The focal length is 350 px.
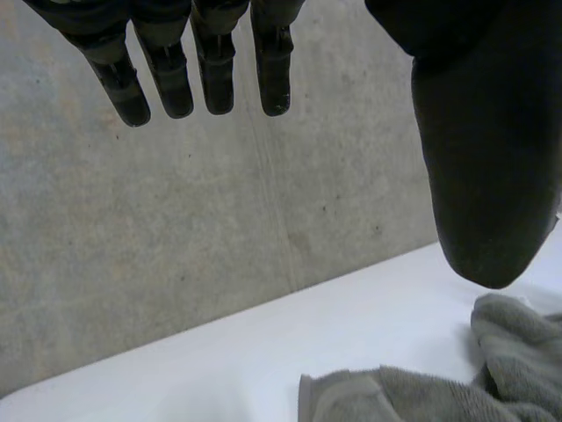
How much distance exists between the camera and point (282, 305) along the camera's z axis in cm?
67.2

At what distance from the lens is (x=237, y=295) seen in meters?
0.684

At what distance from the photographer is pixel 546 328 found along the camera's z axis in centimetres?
34.7

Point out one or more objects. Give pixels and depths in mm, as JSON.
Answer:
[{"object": "towel", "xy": [421, 396], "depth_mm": 296}]

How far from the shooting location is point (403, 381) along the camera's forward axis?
31.4 centimetres

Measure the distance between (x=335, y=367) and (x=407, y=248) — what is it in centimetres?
41.2

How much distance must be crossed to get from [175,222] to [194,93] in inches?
9.30

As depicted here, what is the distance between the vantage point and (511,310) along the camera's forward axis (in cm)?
37.6

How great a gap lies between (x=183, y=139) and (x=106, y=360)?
42.1 cm

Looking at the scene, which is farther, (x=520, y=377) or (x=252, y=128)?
(x=252, y=128)

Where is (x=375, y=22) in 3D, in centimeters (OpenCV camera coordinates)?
(19.2, -39.4, 70.4)

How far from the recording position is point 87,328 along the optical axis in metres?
0.609

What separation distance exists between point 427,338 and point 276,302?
30.0 cm

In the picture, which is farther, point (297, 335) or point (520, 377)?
point (297, 335)

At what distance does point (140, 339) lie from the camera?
638 millimetres

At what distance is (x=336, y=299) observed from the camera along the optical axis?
0.647 metres

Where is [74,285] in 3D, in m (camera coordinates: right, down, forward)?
(-0.360, 0.124, 0.594)

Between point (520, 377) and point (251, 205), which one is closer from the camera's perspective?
point (520, 377)
